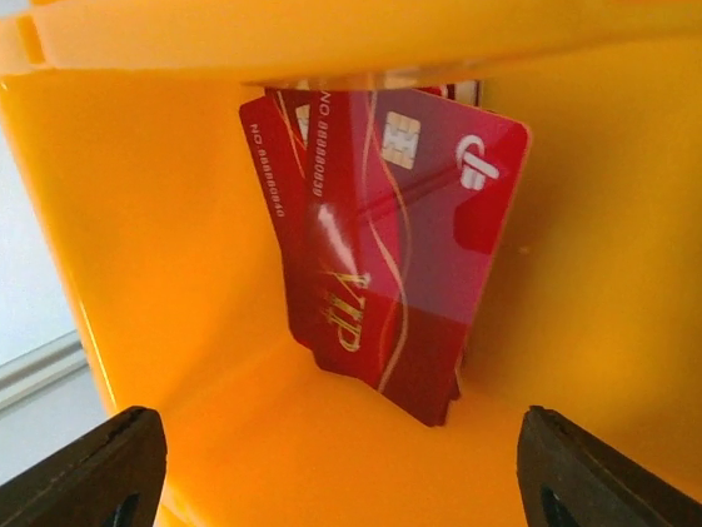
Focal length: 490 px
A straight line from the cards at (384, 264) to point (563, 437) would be 5.7 cm long.
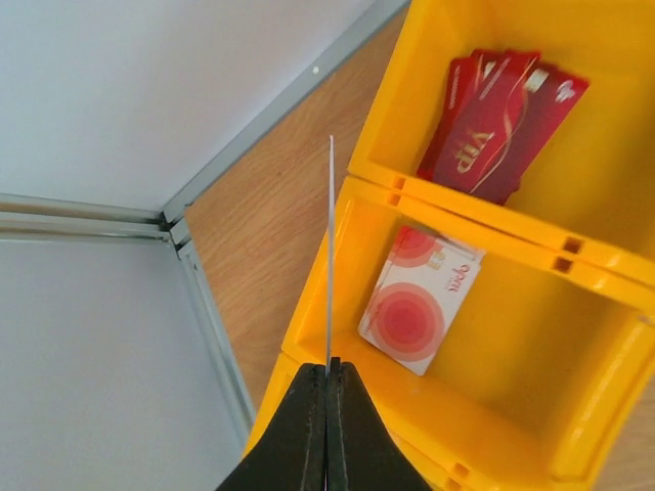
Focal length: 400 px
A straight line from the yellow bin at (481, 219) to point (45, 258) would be 38.1 cm long.
